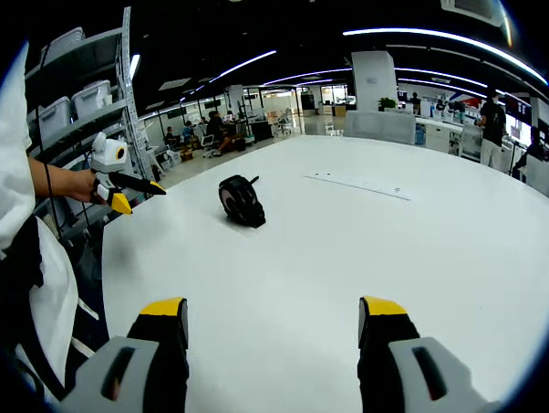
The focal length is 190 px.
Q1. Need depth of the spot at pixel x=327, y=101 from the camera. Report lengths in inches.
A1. 198.7

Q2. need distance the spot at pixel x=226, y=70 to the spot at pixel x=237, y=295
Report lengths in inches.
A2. 231.9

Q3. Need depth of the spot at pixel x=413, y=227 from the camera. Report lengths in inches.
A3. 10.8

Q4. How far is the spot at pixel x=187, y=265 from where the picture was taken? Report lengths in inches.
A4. 11.3

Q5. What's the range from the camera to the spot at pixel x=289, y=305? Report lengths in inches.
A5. 8.1

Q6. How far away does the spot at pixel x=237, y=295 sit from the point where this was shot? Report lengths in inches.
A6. 8.9

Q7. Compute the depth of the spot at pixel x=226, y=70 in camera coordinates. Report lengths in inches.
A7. 172.4

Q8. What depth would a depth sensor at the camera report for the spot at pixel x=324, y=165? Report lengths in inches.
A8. 23.3

